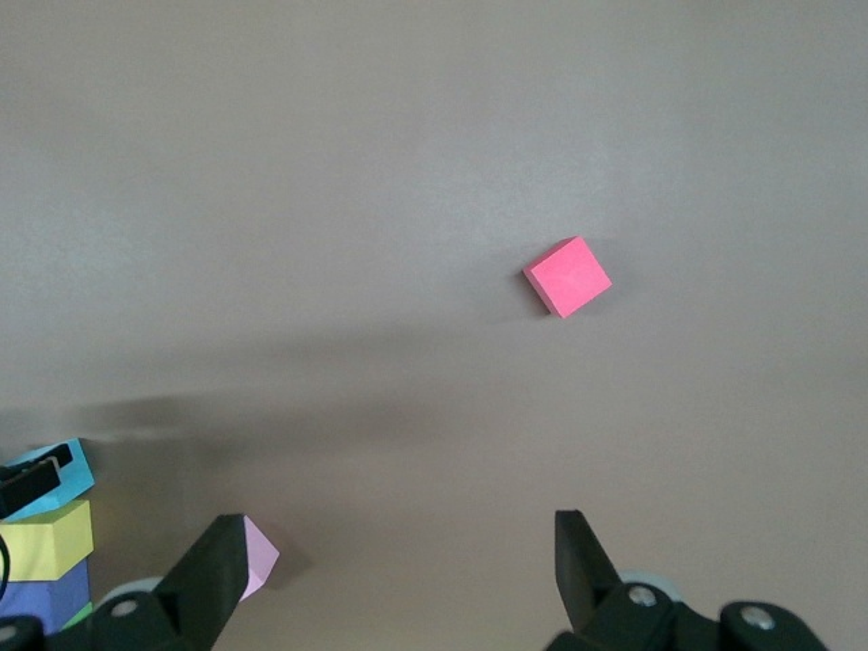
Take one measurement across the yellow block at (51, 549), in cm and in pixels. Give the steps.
Actual size ≈ 7.0 cm
Edge pixels: (43, 512), (57, 577)
Apparent size = √((57 − 43)² + (577 − 512)²) = 66 px
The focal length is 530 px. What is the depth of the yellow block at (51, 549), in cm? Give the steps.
Distance = focal length × actual size / apparent size = 530 × 7.0 / 66 = 56.2 cm
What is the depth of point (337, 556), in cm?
61.4
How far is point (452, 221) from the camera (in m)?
0.563
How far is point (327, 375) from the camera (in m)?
0.587
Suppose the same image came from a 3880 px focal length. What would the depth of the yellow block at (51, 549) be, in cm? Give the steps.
Distance = focal length × actual size / apparent size = 3880 × 7.0 / 66 = 411.5 cm
